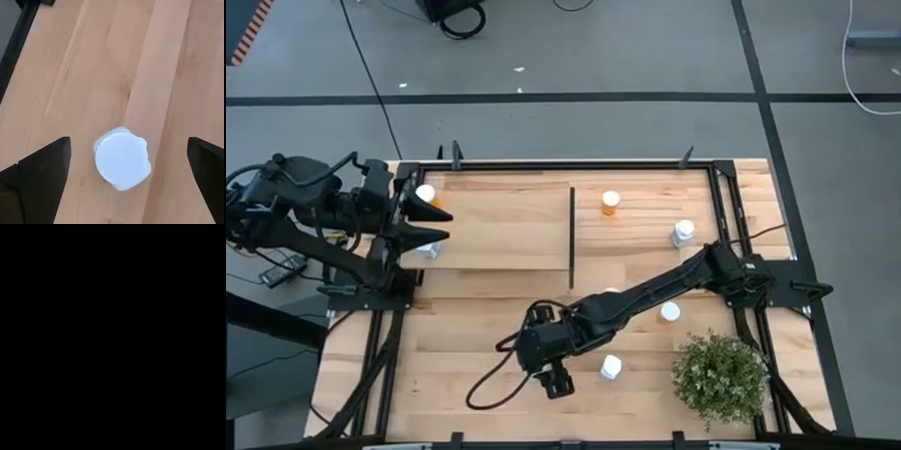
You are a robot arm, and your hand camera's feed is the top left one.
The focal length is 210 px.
the white-capped Melatonin bottle at (123, 160) depth (from camera):
153 mm
the white-capped Melatonin bottle at (123, 160) grip opening:
41 mm
